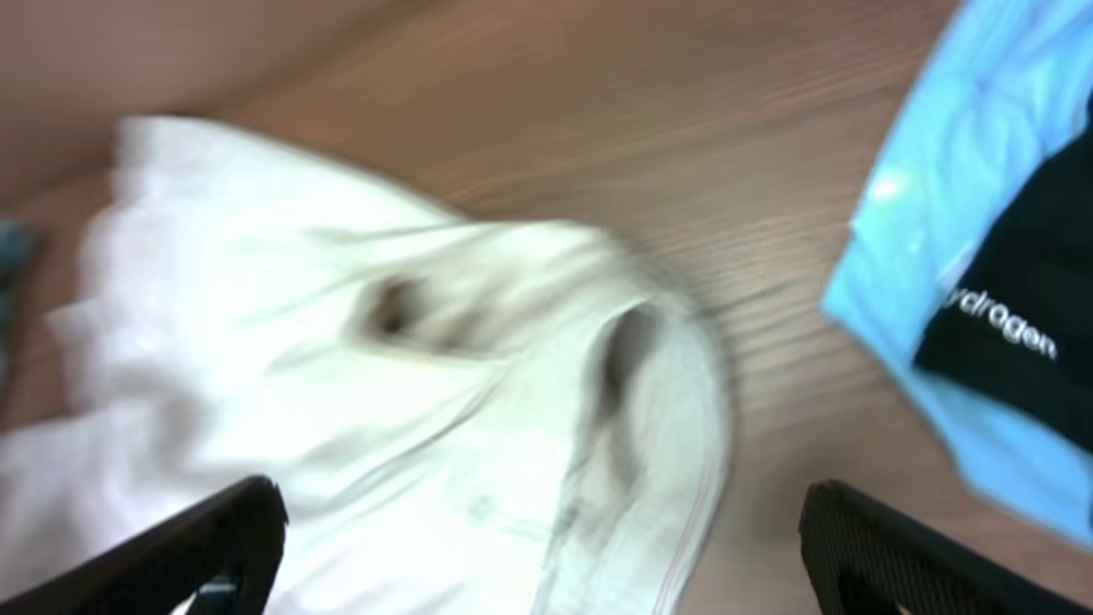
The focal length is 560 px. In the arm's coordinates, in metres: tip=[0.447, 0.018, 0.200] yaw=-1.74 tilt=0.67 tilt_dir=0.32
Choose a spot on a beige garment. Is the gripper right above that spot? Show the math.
Beige garment: pixel (453, 368)
Spot straight below the gripper: (682, 429)
Error right in the image ~ -0.137 m
Error up in the image ~ 0.033 m
Image right, in the arm's axes = (cos(yaw), sin(yaw)) = (cos(-1.74), sin(-1.74)) = (-0.168, -0.986)
Image up, in the arm's axes = (-sin(yaw), cos(yaw)) = (0.986, -0.168)
Move = error right * image right + error up * image up = -0.137 * (-0.168, -0.986) + 0.033 * (0.986, -0.168) = (0.056, 0.130) m
Goal = tip + move = (0.447, 0.018) + (0.056, 0.130) = (0.503, 0.148) m
Distance to move = sqrt(0.056**2 + 0.130**2) = 0.142 m
Lined up (within 0.02 m)? 0.142 >= 0.02, so no
